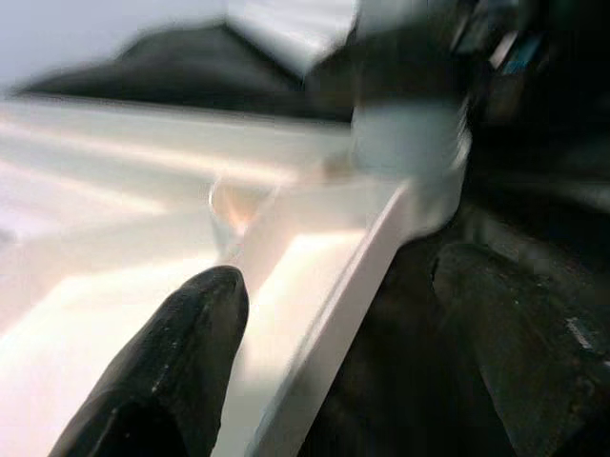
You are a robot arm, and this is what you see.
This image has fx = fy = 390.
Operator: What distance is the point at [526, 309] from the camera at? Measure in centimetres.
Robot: about 6.9 cm
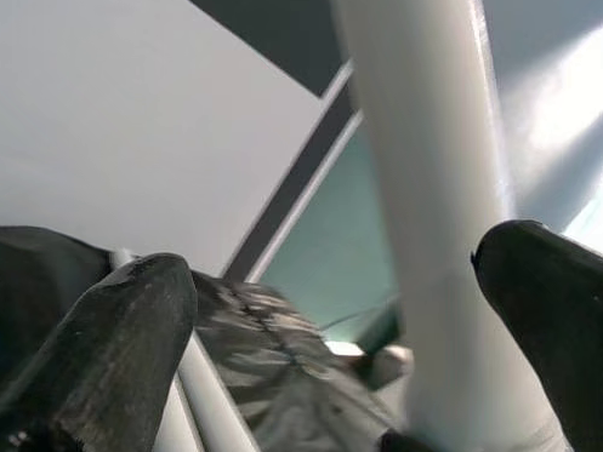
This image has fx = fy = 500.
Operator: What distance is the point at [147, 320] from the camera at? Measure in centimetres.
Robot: about 7.6 cm
